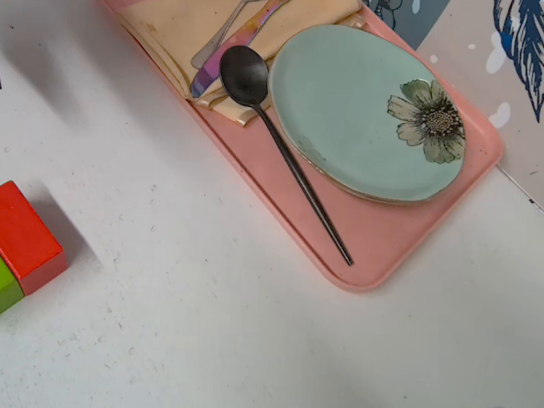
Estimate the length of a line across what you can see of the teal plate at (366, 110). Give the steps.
Physical size ≈ 19.4 cm
Edges: (282, 48), (453, 179)
Size in the image = √((453 − 282)² + (179 − 48)²) = 215 px
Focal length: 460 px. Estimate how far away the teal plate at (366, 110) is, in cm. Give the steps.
Distance = focal length × physical size ÷ size in the image = 460 × 19.4 ÷ 215 = 41.5 cm
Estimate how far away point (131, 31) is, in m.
0.41
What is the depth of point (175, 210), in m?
0.35
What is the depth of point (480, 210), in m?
0.43
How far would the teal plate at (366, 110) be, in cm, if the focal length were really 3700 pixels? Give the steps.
Distance = focal length × physical size ÷ size in the image = 3700 × 19.4 ÷ 215 = 333.9 cm
